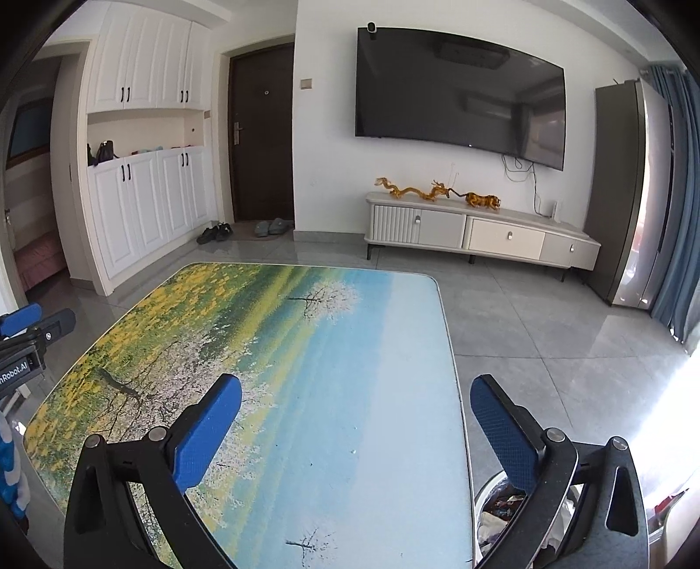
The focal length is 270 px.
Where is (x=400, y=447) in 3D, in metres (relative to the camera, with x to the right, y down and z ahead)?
(0.040, 0.137, 0.220)

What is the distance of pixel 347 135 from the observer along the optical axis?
163.0 centimetres

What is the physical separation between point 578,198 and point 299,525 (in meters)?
2.490

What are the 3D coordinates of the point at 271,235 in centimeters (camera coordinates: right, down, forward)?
(-73.3, -54.5, 223.0)

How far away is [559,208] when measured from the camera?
5.142 feet

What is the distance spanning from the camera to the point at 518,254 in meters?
1.578

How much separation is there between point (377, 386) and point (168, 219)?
96.47 inches

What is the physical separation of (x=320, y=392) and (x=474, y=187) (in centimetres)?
186.3

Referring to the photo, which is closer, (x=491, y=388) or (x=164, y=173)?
(x=491, y=388)

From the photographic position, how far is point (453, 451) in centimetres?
21.1

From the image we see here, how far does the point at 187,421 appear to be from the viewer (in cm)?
7.0

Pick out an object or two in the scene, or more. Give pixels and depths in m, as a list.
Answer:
- metal-rimmed bin (503,505): 0.361 m

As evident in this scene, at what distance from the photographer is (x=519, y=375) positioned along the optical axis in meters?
0.869

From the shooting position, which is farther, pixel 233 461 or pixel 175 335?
pixel 175 335

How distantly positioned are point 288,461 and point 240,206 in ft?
9.760

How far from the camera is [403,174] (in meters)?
1.704

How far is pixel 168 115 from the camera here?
1.644 m

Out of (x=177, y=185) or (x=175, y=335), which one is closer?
(x=175, y=335)
